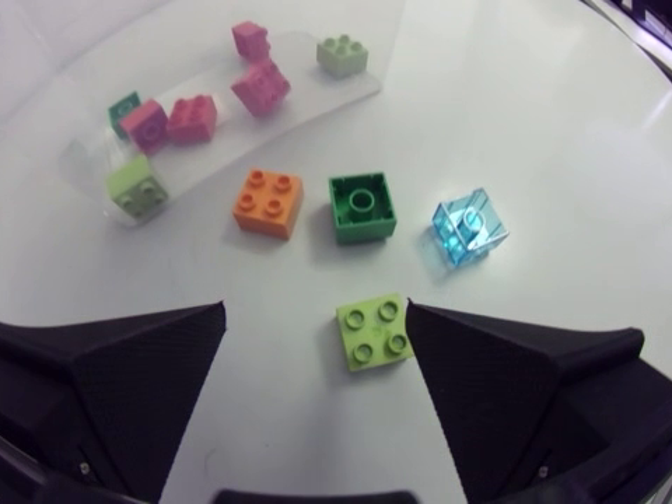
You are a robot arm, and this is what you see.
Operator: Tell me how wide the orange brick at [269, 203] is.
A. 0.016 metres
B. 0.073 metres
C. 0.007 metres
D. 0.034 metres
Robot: D. 0.034 metres
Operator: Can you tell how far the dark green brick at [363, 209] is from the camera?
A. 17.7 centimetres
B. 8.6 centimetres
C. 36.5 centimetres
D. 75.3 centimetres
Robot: A. 17.7 centimetres
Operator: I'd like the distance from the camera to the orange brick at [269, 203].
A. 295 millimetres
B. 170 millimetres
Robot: B. 170 millimetres
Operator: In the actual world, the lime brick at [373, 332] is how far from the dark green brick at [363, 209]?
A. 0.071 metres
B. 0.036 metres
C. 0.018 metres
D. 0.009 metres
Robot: A. 0.071 metres
